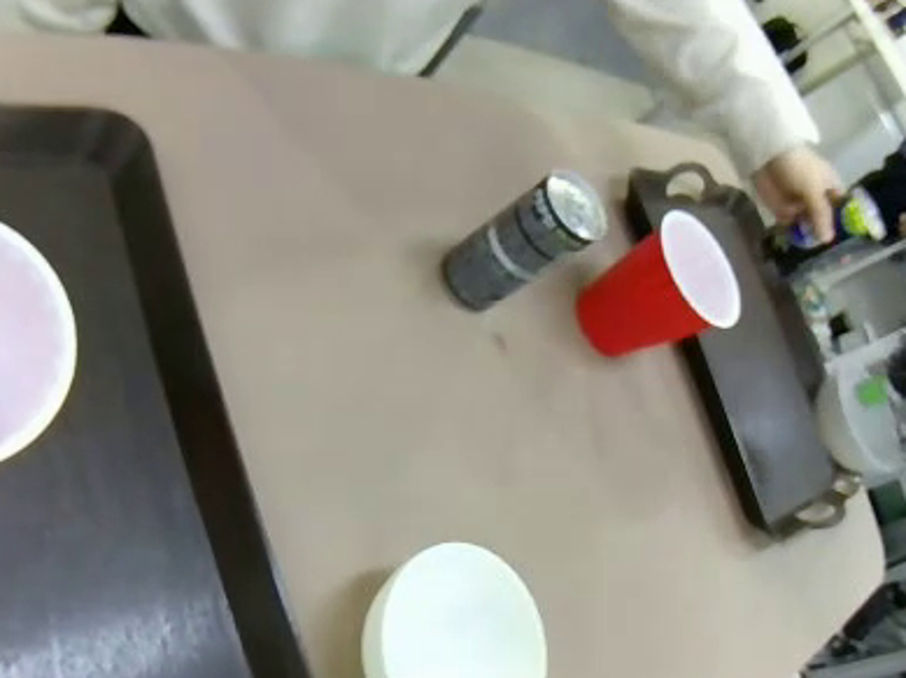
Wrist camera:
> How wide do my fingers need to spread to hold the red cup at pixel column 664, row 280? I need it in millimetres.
Somewhere near 81 millimetres.
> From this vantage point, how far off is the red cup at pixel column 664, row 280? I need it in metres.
I'd say 0.593 metres.
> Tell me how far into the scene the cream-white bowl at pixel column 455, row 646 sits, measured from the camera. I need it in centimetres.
About 43.5 centimetres from the camera.
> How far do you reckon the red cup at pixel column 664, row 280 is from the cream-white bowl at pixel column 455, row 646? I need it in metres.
Approximately 0.315 metres.
